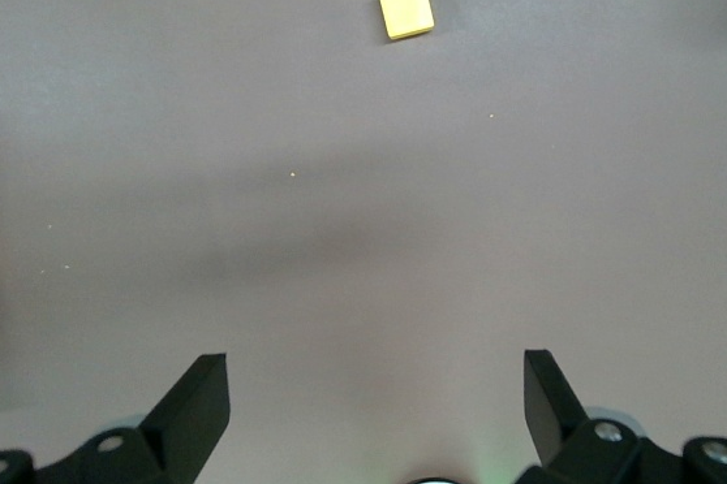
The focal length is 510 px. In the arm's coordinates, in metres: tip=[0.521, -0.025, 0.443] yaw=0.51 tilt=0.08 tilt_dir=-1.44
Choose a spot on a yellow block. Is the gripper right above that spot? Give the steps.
Yellow block: at (404, 3)
Where the gripper would land: (407, 158)
Error right in the image: about 0.001 m
Error up in the image: about 0.170 m
Image right, in the arm's axes = (cos(yaw), sin(yaw)) = (cos(0.51), sin(0.51)) = (0.873, 0.488)
Image up, in the arm's axes = (-sin(yaw), cos(yaw)) = (-0.488, 0.873)
Move = error right * image right + error up * image up = 0.001 * (0.873, 0.488) + 0.170 * (-0.488, 0.873) = (-0.082, 0.149) m
Target = tip + move = (0.521, -0.025) + (-0.082, 0.149) = (0.439, 0.124) m
Distance to move = sqrt((-0.082)^2 + 0.149^2) = 0.170 m
Lined up (within 0.02 m)? 0.170 >= 0.02, so no
